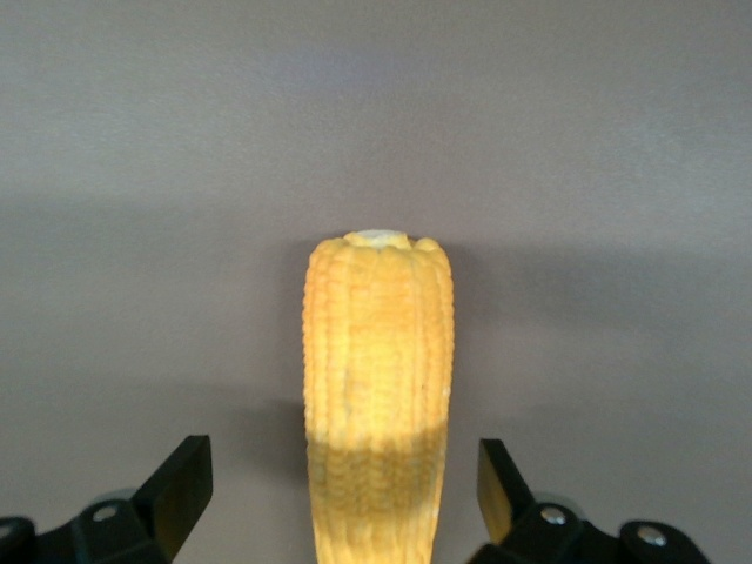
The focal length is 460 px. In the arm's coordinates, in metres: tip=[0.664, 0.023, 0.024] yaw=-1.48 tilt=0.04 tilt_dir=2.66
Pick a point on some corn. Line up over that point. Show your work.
Corn: at (377, 302)
Spot straight below the gripper: (349, 449)
Gap right in the image ~ 0.011 m
Gap up in the image ~ 0.057 m
Image right, in the arm's axes = (cos(yaw), sin(yaw)) = (cos(-1.48), sin(-1.48)) = (0.091, -0.996)
Image up, in the arm's axes = (-sin(yaw), cos(yaw)) = (0.996, 0.091)
Move = gap right * image right + gap up * image up = 0.011 * (0.091, -0.996) + 0.057 * (0.996, 0.091) = (0.058, -0.006) m
New position = tip + move = (0.664, 0.023) + (0.058, -0.006) = (0.722, 0.017) m
Distance to move = sqrt(0.058**2 + (-0.006)**2) = 0.058 m
Already lined up (within 0.02 m)? 0.058 >= 0.02, so no
